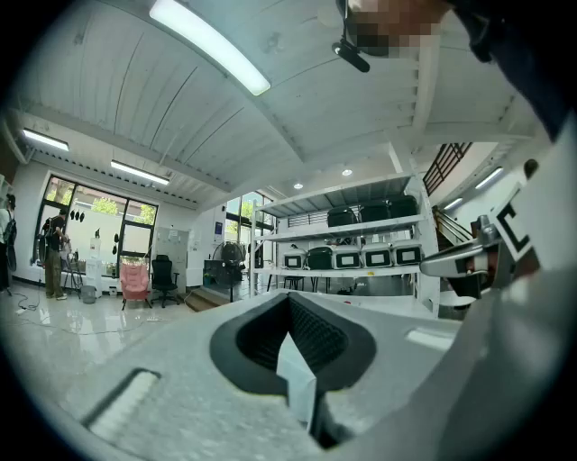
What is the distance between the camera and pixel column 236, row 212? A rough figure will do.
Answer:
It's roughly 18 ft from the lens.
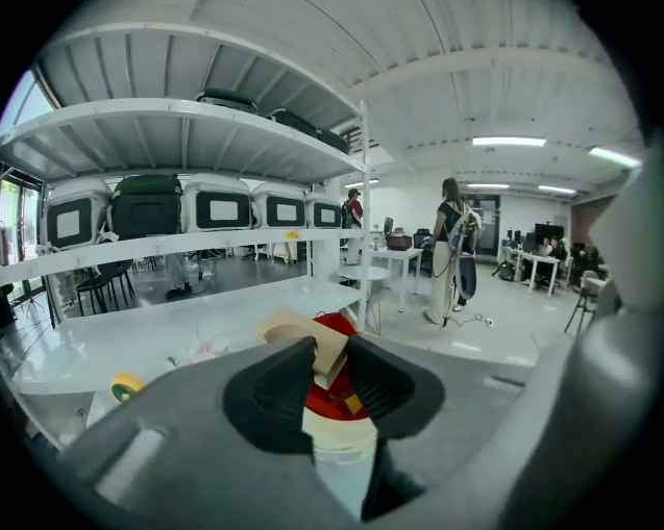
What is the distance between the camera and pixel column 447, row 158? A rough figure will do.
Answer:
It's roughly 9 ft from the lens.
